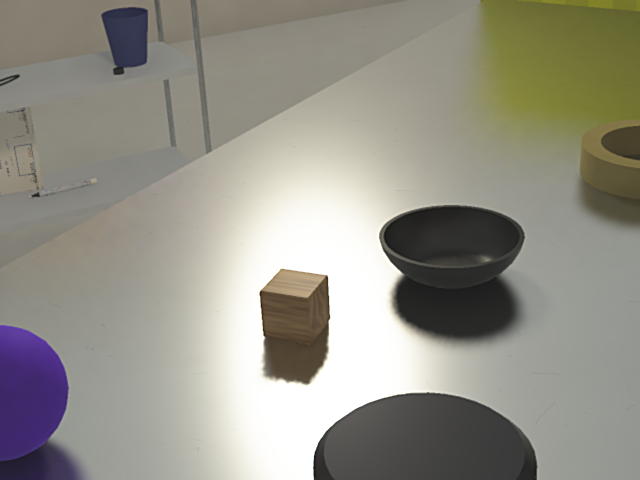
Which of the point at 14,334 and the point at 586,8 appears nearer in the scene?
the point at 14,334

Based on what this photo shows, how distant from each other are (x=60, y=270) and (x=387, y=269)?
8.64 inches

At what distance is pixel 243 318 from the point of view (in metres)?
0.669

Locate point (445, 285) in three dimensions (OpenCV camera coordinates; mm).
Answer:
(77, 28, 671)

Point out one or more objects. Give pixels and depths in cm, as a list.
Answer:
- bowl (451, 244): 73.1 cm

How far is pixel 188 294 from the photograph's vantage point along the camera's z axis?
0.700 meters

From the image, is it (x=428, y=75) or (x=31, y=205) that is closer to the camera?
(x=428, y=75)

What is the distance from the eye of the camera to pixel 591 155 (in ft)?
2.670

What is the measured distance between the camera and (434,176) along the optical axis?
85.2 cm

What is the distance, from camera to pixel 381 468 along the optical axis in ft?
1.165

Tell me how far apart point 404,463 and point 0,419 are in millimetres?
239

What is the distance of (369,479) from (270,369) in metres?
0.269

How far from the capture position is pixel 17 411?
519 mm

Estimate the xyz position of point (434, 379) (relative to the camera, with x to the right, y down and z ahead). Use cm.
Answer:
(6.2, 7.6, 59.8)

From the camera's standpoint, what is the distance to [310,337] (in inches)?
24.96

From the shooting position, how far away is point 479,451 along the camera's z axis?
1.182ft

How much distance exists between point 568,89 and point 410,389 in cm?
51.8

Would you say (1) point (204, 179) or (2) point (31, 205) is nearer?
(1) point (204, 179)
